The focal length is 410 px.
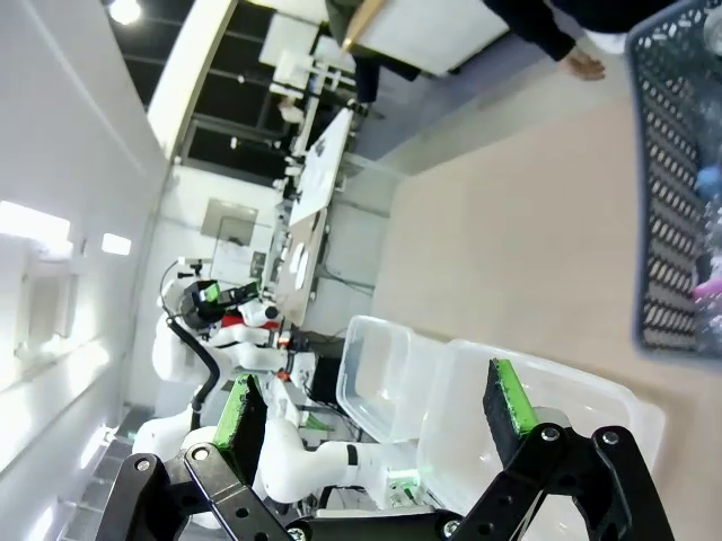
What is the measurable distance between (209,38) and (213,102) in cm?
91.1

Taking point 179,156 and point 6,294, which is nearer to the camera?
point 6,294

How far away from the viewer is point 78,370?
10.535 ft

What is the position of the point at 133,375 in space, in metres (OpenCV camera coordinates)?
(-3.054, 1.304, 4.814)

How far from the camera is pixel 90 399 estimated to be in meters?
3.519

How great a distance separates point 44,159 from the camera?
2.107 meters

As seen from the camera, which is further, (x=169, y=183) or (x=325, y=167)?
(x=169, y=183)

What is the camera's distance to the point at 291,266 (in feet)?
8.338

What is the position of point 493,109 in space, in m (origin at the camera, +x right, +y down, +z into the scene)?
(0.813, -1.042, 2.302)

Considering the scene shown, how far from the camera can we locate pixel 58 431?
2.767 metres

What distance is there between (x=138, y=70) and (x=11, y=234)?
11.408ft

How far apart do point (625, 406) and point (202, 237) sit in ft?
17.000

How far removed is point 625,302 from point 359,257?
2.655 m

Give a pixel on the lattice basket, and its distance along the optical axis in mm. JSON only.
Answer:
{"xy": [677, 182], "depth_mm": 287}

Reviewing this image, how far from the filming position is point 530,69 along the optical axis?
1982 mm

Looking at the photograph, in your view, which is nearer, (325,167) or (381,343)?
(381,343)

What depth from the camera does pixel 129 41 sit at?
4222mm

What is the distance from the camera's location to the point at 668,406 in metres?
0.311
